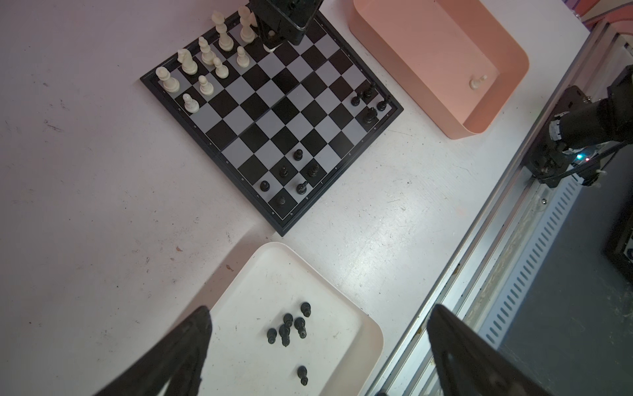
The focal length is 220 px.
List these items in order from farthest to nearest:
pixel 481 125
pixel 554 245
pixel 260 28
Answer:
pixel 554 245 → pixel 481 125 → pixel 260 28

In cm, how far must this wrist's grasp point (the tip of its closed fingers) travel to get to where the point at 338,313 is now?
22.4

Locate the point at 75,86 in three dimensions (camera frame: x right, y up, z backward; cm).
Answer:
(-30.1, 12.5, -27.4)

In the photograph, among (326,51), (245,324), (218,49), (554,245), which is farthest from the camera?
(554,245)

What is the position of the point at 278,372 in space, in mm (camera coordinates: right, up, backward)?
(-48, -204, -271)

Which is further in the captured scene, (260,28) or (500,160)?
(500,160)

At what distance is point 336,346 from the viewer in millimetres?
289

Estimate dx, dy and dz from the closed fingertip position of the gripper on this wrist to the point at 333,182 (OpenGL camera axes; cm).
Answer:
(2.1, 6.6, -20.3)

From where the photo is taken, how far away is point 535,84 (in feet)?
1.362

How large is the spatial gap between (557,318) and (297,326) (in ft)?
1.371

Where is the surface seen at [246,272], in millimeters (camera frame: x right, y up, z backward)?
(-90, -91, -278)

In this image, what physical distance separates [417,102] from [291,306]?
1.127 ft

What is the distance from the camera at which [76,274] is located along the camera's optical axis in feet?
0.819

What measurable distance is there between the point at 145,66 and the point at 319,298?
1.207ft

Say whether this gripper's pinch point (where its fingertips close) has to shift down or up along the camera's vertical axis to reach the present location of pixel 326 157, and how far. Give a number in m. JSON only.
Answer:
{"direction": "up", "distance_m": 0.098}

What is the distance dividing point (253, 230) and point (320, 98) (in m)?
0.191

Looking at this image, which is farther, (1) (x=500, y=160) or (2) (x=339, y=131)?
(1) (x=500, y=160)

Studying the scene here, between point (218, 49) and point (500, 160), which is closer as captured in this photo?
point (218, 49)

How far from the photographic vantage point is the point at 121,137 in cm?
27.6

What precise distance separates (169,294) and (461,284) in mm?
401

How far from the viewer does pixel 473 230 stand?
13.85 inches

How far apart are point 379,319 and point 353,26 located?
40.6 cm

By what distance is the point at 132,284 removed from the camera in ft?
0.846

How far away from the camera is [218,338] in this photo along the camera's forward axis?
0.265 metres

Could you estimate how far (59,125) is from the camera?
26.5cm

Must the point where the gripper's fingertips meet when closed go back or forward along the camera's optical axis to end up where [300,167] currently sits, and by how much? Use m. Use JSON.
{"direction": "forward", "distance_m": 0.197}

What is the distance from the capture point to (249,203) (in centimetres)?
29.3
